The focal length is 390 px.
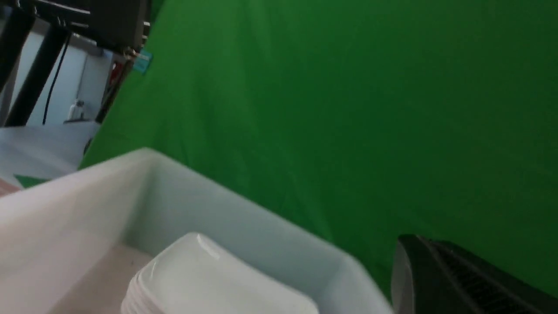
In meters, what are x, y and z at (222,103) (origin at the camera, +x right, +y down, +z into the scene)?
(-0.093, -0.095, 0.635)

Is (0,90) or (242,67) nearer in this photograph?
(242,67)

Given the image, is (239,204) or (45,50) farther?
(45,50)

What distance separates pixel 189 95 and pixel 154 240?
235 millimetres

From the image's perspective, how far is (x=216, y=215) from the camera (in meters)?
0.62

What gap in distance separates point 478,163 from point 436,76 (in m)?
0.17

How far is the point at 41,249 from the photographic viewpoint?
33.0 centimetres

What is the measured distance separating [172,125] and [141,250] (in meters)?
0.20

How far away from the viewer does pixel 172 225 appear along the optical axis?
618 mm

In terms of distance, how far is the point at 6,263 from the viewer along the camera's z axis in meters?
0.28

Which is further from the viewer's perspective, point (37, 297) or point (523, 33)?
point (523, 33)

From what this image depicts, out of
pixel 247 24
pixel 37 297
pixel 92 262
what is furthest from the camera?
pixel 247 24

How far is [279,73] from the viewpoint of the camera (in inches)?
25.01

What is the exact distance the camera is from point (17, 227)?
0.896ft

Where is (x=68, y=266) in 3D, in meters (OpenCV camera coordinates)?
(-0.227, 0.112, 0.422)

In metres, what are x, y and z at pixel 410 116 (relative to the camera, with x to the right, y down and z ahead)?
(0.218, -0.076, 0.662)

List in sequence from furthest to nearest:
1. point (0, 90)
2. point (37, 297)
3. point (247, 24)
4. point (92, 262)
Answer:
point (0, 90), point (247, 24), point (92, 262), point (37, 297)

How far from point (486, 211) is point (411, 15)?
1.185 feet

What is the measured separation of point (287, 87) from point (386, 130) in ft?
0.59

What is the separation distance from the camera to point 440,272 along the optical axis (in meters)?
0.09

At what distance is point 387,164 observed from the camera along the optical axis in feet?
2.19

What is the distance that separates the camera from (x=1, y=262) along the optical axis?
0.27 metres

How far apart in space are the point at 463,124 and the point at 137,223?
0.56 meters
